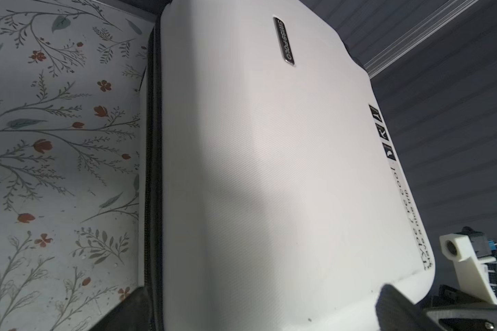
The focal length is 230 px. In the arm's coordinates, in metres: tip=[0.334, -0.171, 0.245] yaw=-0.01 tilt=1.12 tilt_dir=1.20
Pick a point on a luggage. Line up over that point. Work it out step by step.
Luggage: at (254, 174)
Spot straight below the gripper: (212, 304)
Offset right in the image: about 0.006 m
Offset up in the image: about 0.065 m
Image right, in the arm's axes = (cos(yaw), sin(yaw)) = (cos(-0.01), sin(-0.01)) = (1.000, -0.010)
Image up, in the arm's axes = (-sin(yaw), cos(yaw)) = (0.010, 1.000)
Move = offset right * image right + offset up * image up = 0.006 * (1.000, -0.010) + 0.065 * (0.010, 1.000) = (0.007, 0.065) m
New position = tip + move = (0.334, -0.171) + (0.007, 0.065) = (0.341, -0.106) m
Distance to move = sqrt(0.007^2 + 0.065^2) = 0.065 m
Lined up already (within 0.02 m)? 0.065 >= 0.02, so no
